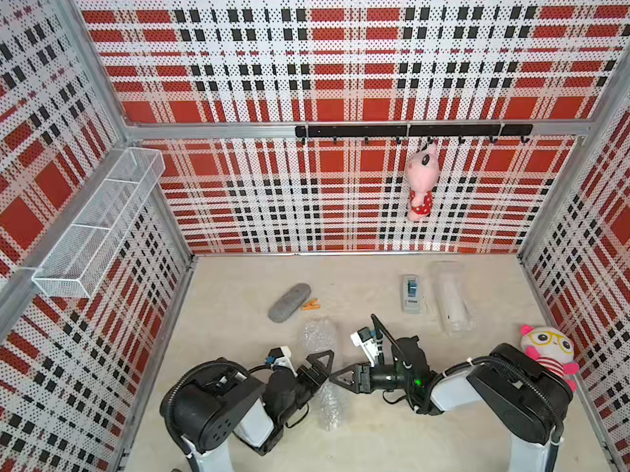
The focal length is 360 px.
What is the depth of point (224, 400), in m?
0.52
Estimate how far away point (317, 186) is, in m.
1.08
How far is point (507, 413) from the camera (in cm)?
51.2
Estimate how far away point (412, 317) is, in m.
1.07
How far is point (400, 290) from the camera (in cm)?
113.6
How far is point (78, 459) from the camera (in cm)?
76.1
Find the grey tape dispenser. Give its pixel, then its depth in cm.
(411, 285), 107.1 cm
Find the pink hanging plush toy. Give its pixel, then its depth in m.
(420, 174), 0.925 m
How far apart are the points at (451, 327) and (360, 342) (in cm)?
30.8
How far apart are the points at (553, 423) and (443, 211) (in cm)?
80.2
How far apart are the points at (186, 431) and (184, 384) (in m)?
0.06
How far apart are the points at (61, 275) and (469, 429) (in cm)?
93.4
